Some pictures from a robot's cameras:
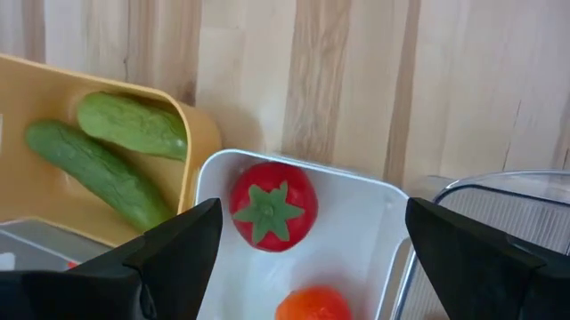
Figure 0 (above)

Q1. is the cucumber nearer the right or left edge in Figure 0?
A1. left

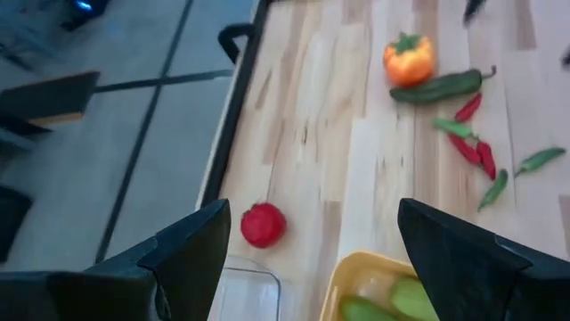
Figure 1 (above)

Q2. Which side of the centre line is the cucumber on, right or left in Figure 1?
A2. right

